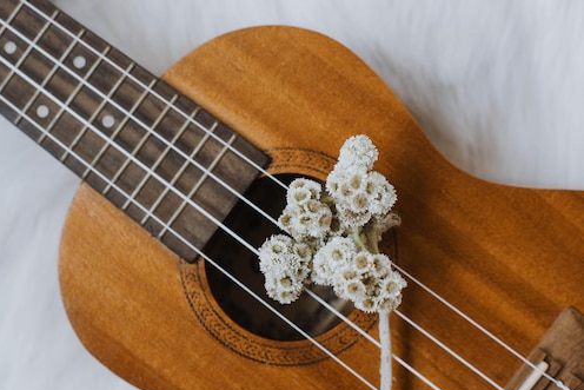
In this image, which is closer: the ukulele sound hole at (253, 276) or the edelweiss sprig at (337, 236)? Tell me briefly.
The edelweiss sprig is in front.
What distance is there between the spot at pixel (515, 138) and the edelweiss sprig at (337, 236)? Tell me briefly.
Estimated: 4.4 inches.
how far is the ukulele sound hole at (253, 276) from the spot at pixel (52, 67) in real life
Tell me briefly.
Close to 4.2 inches.
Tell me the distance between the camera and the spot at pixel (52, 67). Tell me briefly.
16.0 inches.
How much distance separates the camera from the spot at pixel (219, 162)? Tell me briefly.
15.7 inches.
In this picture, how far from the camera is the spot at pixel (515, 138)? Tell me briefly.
17.2 inches or so.
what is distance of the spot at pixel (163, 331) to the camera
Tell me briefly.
I'd say 15.9 inches.
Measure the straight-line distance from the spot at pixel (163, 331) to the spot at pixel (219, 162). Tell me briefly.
Somewhere around 2.5 inches.
